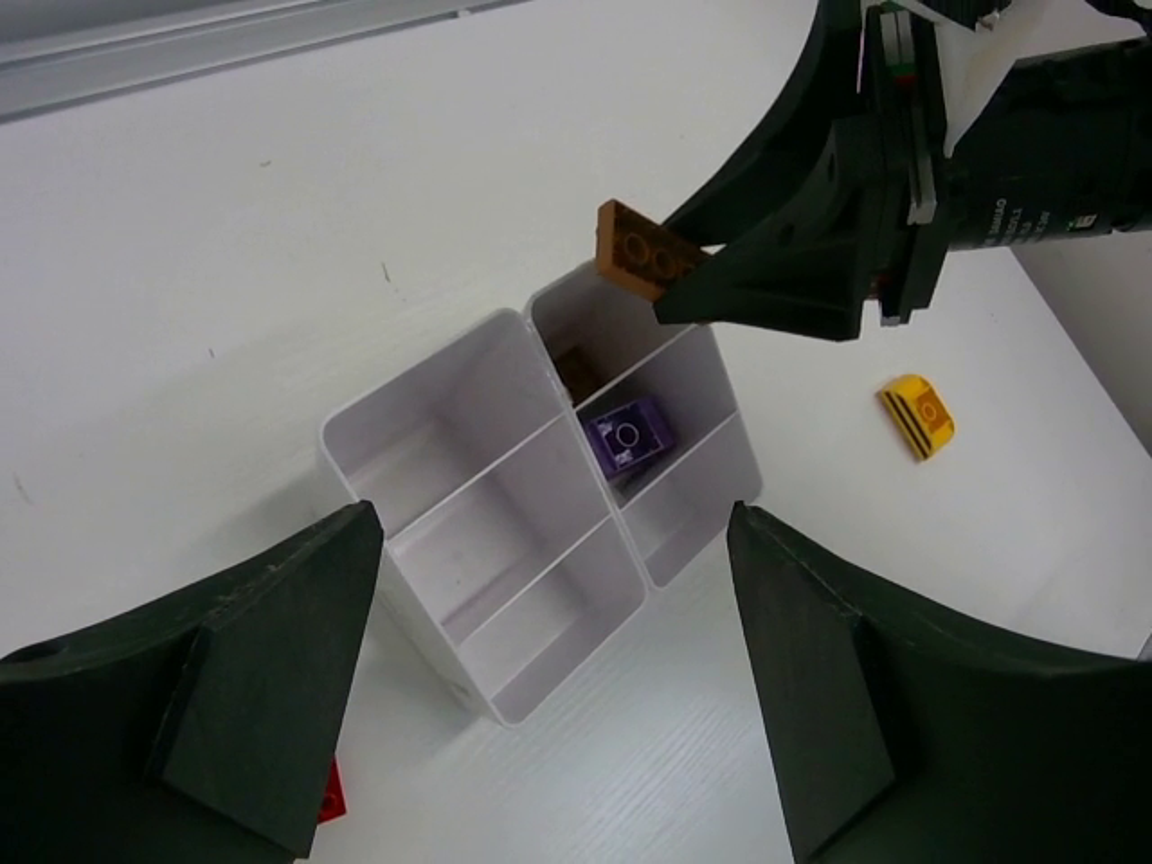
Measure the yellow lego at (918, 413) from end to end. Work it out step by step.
Physical size ≈ 5.9 cm
Opposite edges: (898, 380), (940, 447)
Apparent size = √((940 − 898)² + (447 − 380)²) = 79 px
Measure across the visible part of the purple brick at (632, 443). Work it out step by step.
Physical size ≈ 3.3 cm
Opposite edges: (617, 410), (642, 463)
Apparent size = √((642 − 617)² + (463 − 410)²) = 59 px
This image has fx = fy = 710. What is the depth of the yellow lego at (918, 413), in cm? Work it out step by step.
Distance from the camera = focal length × physical size ÷ apparent size = 710 × 5.9 ÷ 79 = 53.0 cm
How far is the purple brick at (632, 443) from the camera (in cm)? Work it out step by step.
Distance from the camera = focal length × physical size ÷ apparent size = 710 × 3.3 ÷ 59 = 39.7 cm
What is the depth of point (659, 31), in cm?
56.6
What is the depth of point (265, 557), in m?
0.112
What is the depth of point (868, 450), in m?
0.525
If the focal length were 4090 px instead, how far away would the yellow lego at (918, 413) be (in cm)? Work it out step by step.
Distance from the camera = focal length × physical size ÷ apparent size = 4090 × 5.9 ÷ 79 = 305.5 cm
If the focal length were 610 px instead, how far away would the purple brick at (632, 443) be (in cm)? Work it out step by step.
Distance from the camera = focal length × physical size ÷ apparent size = 610 × 3.3 ÷ 59 = 34.1 cm
